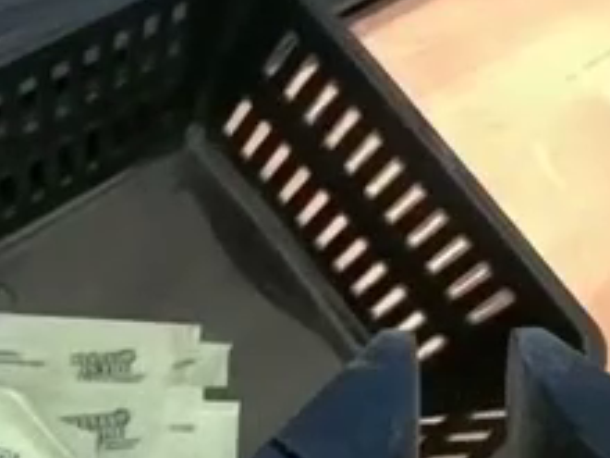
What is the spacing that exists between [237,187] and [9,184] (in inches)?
2.12

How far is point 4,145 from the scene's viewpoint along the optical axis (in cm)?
17.1

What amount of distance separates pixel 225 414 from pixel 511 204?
103 millimetres

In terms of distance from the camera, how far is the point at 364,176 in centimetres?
19.1

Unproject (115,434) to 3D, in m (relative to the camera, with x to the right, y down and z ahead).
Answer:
(-0.037, 0.040, 0.178)

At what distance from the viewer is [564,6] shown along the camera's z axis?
279 mm

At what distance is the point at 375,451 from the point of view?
72 mm

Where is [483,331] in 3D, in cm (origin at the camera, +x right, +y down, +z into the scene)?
(3.8, 2.2, 18.8)

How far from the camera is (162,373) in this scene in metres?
0.187

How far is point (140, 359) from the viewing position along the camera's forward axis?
0.616 ft

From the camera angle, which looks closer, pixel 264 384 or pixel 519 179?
pixel 264 384

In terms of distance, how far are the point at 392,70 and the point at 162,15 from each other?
0.088 metres

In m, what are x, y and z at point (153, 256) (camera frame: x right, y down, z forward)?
(-0.034, 0.006, 0.205)

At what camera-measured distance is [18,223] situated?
195 millimetres

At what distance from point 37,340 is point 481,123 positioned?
133mm

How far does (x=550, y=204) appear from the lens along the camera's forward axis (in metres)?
0.248

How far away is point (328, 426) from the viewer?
3.05 inches

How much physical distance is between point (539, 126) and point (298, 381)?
0.356 ft

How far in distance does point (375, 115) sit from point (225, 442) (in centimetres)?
7.3
